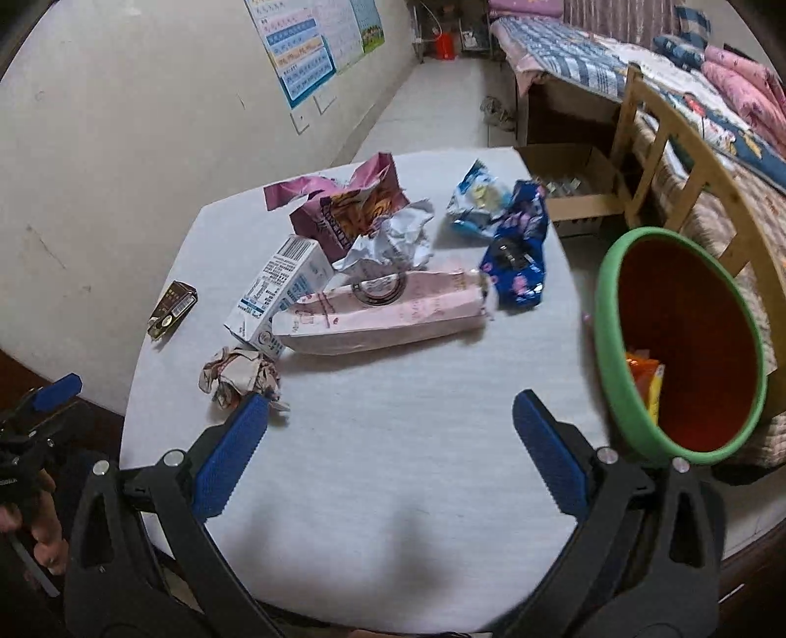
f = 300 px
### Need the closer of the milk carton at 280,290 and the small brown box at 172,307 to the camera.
milk carton

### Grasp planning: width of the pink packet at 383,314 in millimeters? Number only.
54

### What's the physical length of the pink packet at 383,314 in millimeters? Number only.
175

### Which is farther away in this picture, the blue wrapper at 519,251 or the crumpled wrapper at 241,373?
blue wrapper

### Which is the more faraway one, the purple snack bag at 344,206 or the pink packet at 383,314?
purple snack bag

